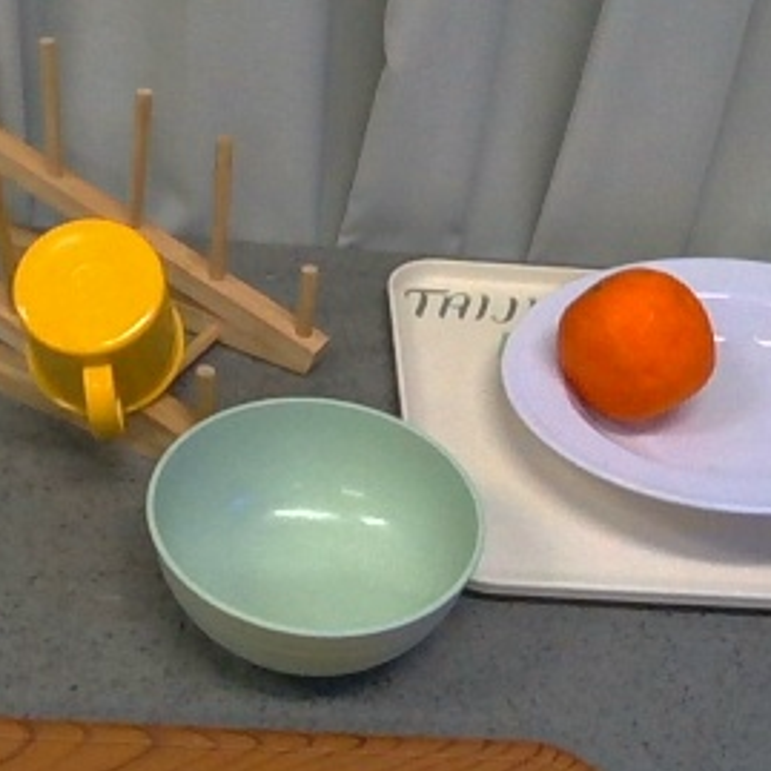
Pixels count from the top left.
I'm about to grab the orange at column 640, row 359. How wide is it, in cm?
7.6 cm
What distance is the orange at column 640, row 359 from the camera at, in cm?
55.7 cm
